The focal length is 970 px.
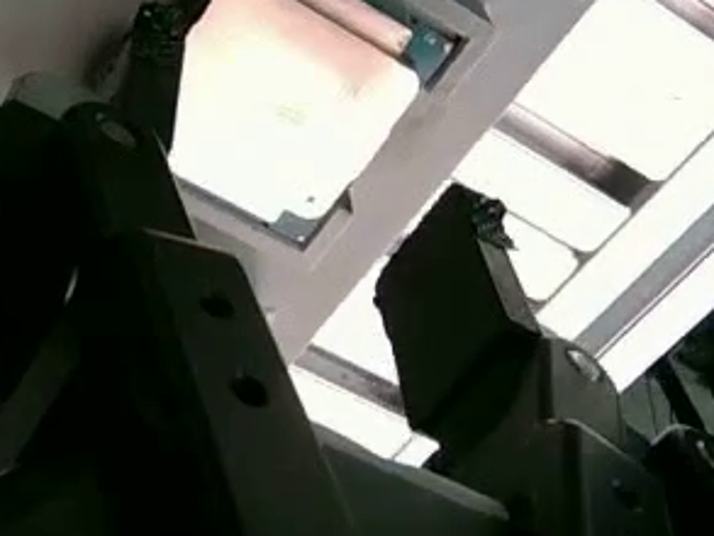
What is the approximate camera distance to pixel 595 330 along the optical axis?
251mm

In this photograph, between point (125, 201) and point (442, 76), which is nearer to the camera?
point (125, 201)

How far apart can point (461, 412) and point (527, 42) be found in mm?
94

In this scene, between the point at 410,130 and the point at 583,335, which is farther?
the point at 583,335

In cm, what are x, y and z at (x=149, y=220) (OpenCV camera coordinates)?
(-2.1, -0.5, 9.8)

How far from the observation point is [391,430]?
10.52 inches

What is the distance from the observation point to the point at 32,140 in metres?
0.107

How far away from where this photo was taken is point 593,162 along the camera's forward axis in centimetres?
22.4

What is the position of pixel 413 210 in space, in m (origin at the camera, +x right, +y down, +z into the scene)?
(0.012, -0.013, 0.217)

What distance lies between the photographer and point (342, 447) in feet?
0.287

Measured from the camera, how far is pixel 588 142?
0.220 meters

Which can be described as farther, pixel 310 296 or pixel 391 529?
pixel 310 296

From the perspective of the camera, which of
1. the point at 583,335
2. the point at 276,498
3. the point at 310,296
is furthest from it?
the point at 583,335

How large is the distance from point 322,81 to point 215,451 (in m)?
0.119

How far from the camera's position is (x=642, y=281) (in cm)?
24.4

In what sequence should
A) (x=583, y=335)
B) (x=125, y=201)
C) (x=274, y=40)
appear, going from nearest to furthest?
(x=125, y=201) → (x=274, y=40) → (x=583, y=335)

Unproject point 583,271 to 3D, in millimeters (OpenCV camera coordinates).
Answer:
(53, 1, 241)

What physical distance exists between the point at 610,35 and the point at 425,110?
41 millimetres

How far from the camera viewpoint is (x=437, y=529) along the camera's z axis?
0.282 feet

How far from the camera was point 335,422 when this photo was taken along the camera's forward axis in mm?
263

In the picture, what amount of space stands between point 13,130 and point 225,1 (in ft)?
0.240

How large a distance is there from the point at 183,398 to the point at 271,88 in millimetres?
113

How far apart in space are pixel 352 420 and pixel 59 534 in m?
0.198
